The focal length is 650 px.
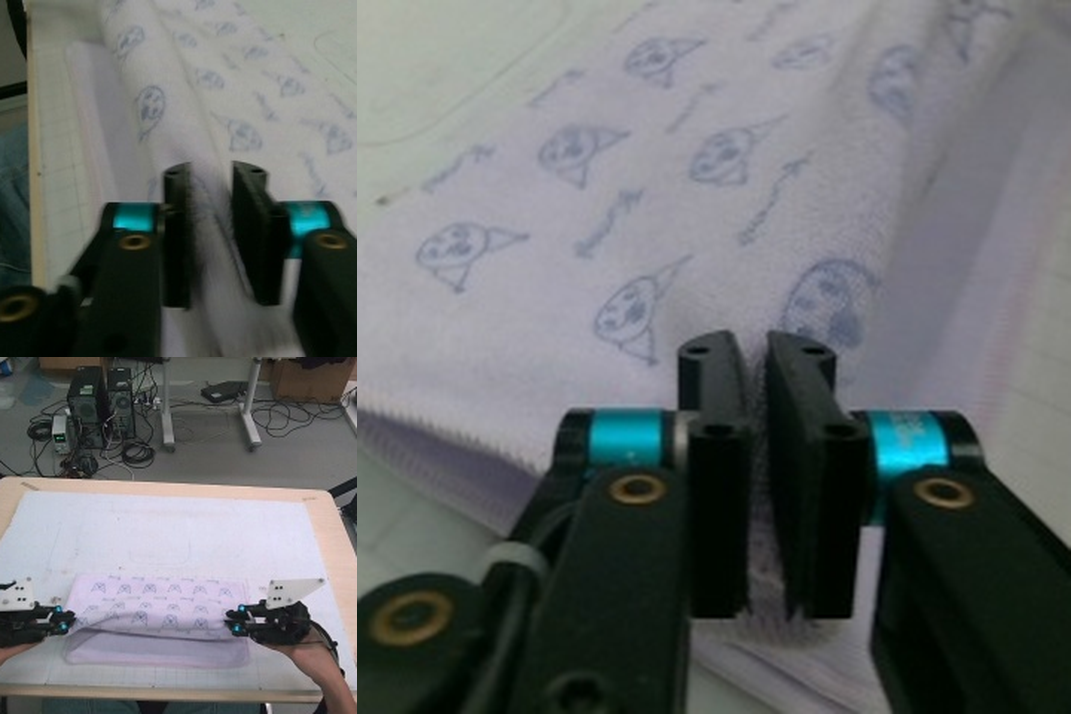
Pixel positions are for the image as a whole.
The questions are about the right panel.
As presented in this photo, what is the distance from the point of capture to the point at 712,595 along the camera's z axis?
3.31 inches

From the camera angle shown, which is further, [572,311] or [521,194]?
[521,194]

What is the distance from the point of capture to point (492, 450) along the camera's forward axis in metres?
0.14

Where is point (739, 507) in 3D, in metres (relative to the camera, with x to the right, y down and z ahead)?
(0.003, 0.019, 0.082)

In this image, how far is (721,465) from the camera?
81 mm

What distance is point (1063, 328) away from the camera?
0.752 ft

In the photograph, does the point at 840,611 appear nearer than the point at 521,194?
Yes

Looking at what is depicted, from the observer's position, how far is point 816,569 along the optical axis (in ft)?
0.28

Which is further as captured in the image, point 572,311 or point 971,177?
point 971,177

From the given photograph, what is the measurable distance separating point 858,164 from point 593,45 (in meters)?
0.18

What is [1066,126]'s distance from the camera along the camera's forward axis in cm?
30.1

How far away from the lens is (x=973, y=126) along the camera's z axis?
0.963 ft

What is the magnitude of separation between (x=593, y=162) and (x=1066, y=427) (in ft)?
0.58

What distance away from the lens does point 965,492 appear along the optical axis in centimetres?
7.2

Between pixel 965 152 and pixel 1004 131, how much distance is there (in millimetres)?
27

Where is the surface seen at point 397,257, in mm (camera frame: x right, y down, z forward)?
(-95, -30, 188)

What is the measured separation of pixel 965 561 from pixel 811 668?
0.10 m
